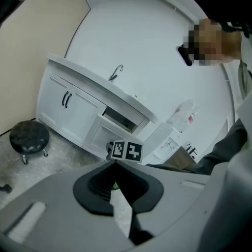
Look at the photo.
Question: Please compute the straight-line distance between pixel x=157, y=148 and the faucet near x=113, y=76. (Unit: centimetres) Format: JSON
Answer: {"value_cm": 101.1}

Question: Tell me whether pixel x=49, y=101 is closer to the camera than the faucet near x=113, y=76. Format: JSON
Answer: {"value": true}

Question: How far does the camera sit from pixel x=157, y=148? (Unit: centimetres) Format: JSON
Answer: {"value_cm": 94.4}

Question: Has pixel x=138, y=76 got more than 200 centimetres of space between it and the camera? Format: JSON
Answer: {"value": false}

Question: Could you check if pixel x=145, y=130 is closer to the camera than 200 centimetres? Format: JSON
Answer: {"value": true}

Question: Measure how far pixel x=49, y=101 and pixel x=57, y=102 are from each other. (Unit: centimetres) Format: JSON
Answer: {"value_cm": 9.4}

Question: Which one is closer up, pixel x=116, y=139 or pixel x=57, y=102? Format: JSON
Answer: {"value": "pixel x=116, y=139"}

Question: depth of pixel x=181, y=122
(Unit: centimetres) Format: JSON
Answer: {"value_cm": 89.1}

